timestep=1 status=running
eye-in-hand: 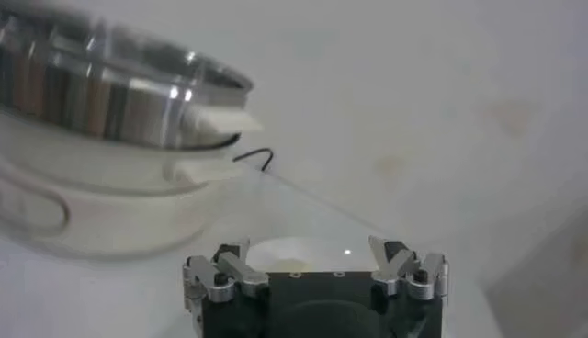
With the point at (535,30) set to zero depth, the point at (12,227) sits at -17.3 cm.
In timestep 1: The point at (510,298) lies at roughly 60.2 cm from the camera.
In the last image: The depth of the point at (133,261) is 35.5 cm.
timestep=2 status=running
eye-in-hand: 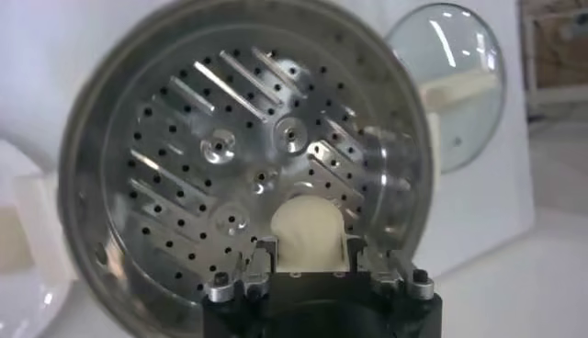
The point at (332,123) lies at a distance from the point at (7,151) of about 36.6 cm.
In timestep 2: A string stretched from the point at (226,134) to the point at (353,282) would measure 18.5 cm.
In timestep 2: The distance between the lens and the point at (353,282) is 15.6 cm.
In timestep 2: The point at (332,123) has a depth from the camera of 31.8 cm.
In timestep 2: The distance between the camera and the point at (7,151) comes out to 34.2 cm.
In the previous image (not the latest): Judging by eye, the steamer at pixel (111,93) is 26.1 cm from the camera.
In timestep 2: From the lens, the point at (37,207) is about 21.0 cm away.
